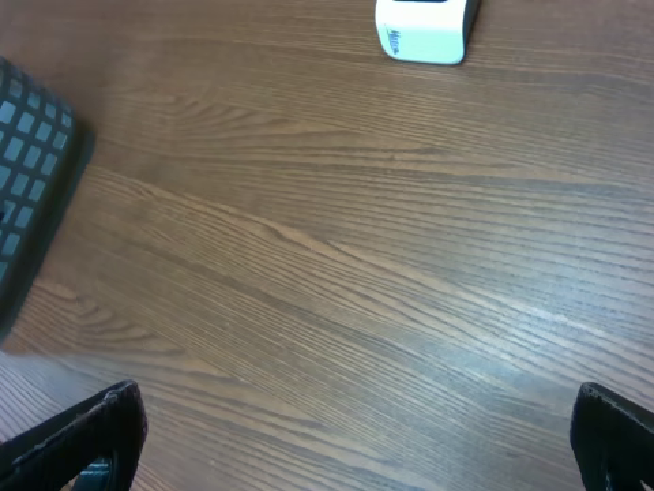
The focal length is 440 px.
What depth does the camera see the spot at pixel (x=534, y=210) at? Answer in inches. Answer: Roughly 14.8 inches from the viewpoint.
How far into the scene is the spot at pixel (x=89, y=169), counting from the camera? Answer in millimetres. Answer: It's about 630 millimetres away.
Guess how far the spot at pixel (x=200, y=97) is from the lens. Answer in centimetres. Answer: Estimated at 58.1 centimetres.
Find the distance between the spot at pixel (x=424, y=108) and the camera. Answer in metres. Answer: That's 0.446 metres.
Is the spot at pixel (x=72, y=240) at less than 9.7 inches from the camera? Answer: No.
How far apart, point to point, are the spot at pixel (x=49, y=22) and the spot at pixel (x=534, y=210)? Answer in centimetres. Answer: approx 84.1 centimetres
